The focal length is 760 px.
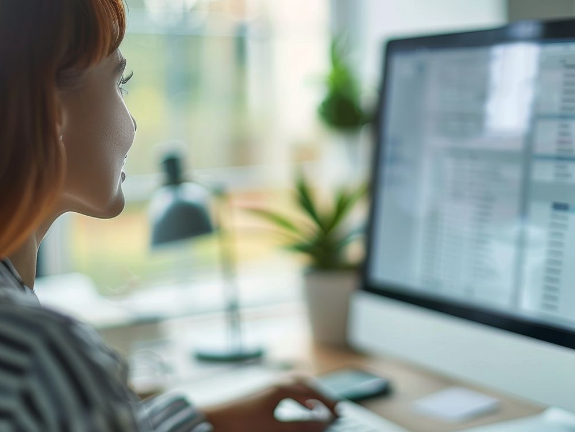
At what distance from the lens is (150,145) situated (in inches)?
103

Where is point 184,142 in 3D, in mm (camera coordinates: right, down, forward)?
(-296, -210, 2225)

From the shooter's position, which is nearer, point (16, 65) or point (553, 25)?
point (16, 65)

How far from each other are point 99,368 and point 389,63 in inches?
30.3

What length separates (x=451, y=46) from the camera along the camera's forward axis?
104 centimetres

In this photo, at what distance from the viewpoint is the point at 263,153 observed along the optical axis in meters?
2.44

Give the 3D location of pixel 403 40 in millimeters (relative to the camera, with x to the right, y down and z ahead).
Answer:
(173, -260, 1129)

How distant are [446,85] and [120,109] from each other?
0.48m

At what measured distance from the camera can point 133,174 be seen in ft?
7.87

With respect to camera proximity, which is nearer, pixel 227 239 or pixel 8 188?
pixel 8 188

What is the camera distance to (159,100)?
2272 millimetres

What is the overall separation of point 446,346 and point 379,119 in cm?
36

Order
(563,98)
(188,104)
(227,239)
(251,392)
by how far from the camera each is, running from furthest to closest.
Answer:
1. (188,104)
2. (227,239)
3. (251,392)
4. (563,98)

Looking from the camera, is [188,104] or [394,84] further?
[188,104]

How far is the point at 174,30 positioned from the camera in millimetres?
2176

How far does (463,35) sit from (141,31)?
1.31 m

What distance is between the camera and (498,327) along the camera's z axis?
3.11 ft

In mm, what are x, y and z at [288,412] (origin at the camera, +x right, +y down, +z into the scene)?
(1, 278, 1066)

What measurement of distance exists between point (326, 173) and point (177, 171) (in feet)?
3.35

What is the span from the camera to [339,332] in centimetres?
150

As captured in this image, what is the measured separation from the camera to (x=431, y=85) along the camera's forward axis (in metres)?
1.08

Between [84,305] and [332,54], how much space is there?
3.09 ft

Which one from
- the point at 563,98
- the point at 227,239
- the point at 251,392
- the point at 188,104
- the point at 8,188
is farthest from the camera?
the point at 188,104
